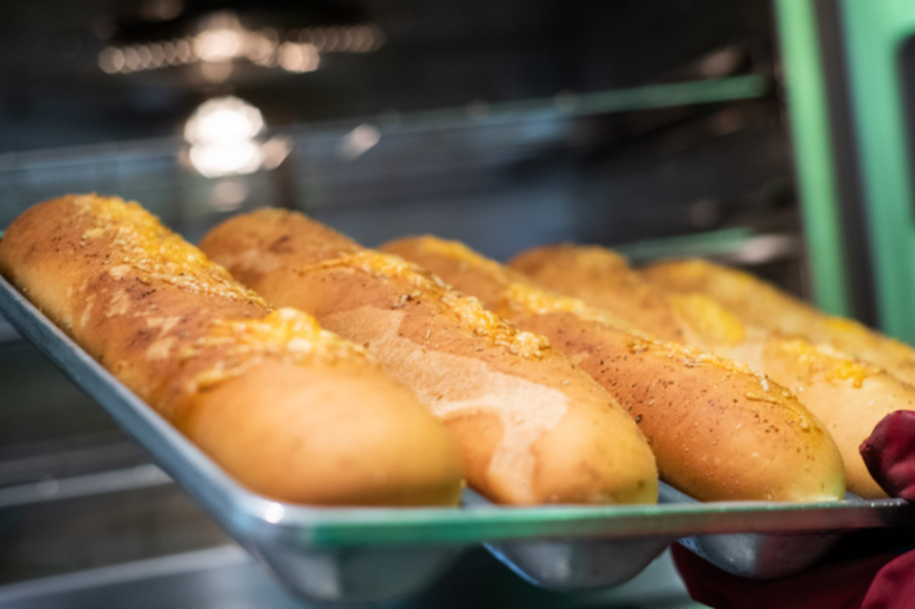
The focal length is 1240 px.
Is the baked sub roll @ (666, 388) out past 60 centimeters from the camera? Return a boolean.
false
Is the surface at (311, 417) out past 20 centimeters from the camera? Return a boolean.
true
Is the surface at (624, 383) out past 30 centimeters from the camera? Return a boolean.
true
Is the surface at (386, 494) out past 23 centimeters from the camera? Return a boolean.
true
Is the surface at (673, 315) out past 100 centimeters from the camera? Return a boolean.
false
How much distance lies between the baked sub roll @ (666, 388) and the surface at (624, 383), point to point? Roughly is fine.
about 2 centimeters
